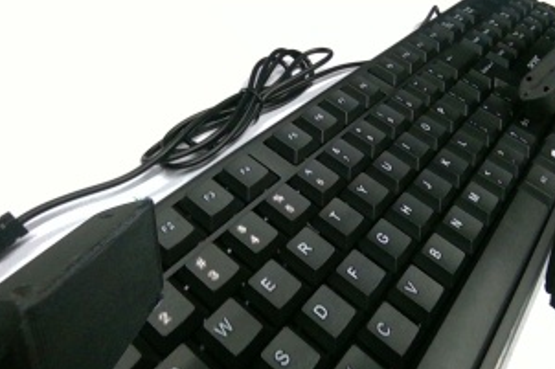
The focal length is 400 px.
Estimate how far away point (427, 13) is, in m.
0.316
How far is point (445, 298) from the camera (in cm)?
14.3
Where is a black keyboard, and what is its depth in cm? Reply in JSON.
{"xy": [353, 239], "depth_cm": 15.2}
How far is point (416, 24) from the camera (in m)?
0.303
